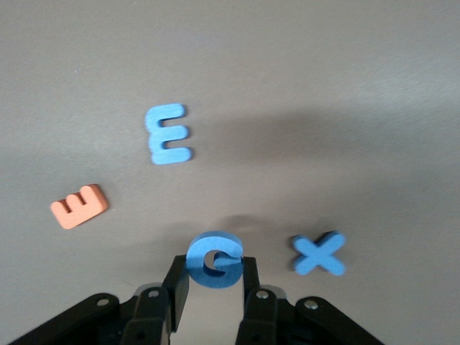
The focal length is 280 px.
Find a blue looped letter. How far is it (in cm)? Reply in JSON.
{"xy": [227, 260], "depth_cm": 15.3}
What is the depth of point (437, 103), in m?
0.177
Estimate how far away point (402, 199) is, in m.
0.186
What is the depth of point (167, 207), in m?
0.189
